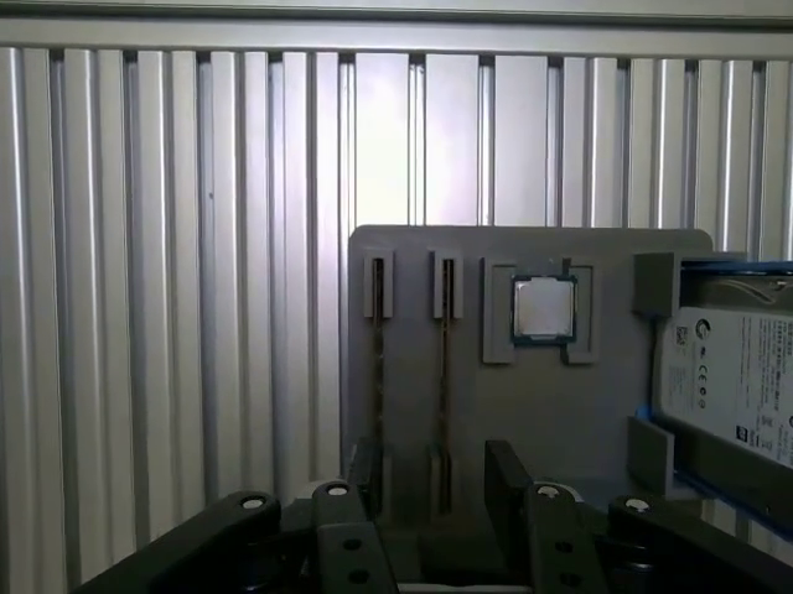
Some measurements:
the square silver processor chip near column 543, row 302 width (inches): 1.3
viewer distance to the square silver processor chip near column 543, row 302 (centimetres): 26.1
